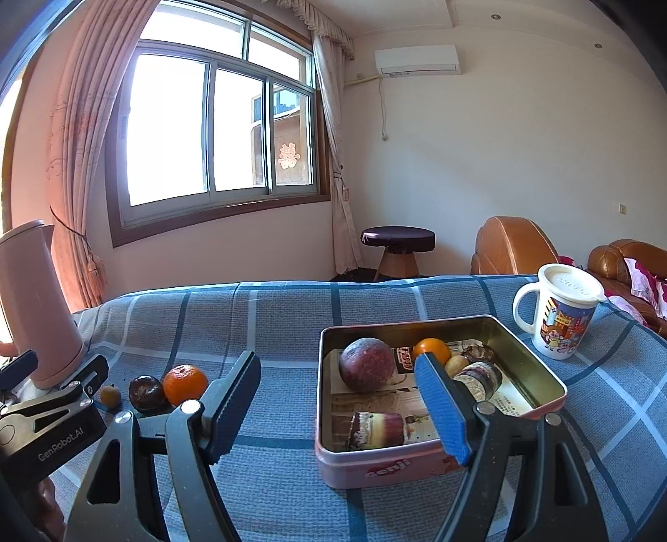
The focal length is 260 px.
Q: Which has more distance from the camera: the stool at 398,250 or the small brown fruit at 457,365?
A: My answer is the stool.
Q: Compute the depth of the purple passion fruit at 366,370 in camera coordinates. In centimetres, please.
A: Estimated at 21 centimetres.
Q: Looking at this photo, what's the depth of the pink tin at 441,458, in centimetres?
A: Estimated at 13 centimetres.
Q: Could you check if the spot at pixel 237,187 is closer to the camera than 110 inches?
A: yes
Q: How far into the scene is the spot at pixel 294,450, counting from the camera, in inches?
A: The camera is 7 inches from the spot at pixel 294,450.
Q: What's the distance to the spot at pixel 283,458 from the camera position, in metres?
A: Maybe 0.16 metres.
